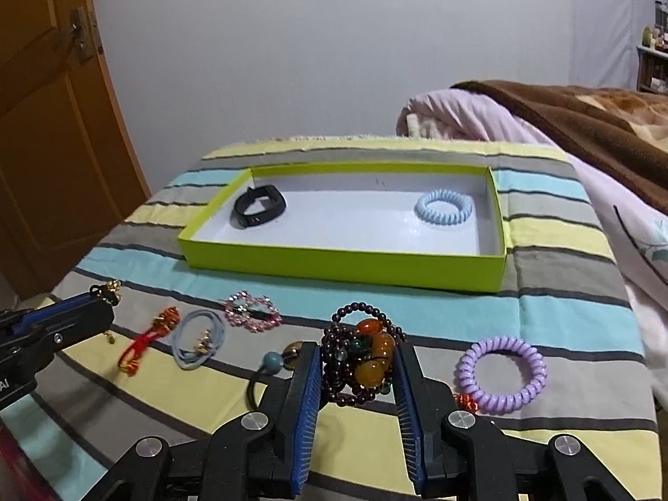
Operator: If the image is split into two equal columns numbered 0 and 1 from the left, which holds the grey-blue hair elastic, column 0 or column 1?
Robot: column 0
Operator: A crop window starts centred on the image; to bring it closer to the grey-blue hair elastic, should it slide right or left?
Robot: left
